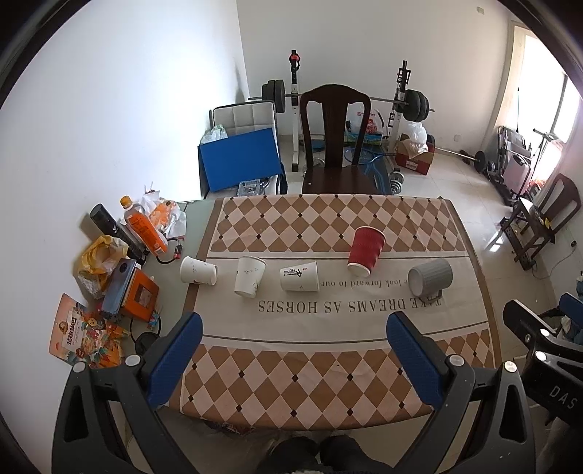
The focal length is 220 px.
Distance between the spot at pixel <347, 162> and the red ribbed cup at <366, 251> please
I need it in centimeters. A rough figure will do.
=> 140 cm
what is distance of the checked cloth at <328, 218> to the camera
I need it in centimeters. A rough figure will do.
=> 70 cm
How far does the camera sit from the red ribbed cup at <366, 251> in centimeters? A rough figure will do.
=> 54 cm
Of the two, the spot at pixel <347, 162> and the worktop at <190, 215>, which one is farther back?
=> The spot at pixel <347, 162>
At what distance from the camera does the spot at pixel <223, 172> appear in centimeters? A rough figure will do.
=> 120 cm
How much distance lies between the printed white cup at <299, 276> and the checked cloth at <328, 218>, point to point in centimeters? A rough figure will do.
=> 26 cm
Camera distance of the grey mug at <430, 276> in centimeters? A rough figure will do.
=> 47 cm
Checking: how far is the grey mug at <430, 276> from the white paper cup at <198, 271> in centimeters? A rough figure will do.
=> 59 cm
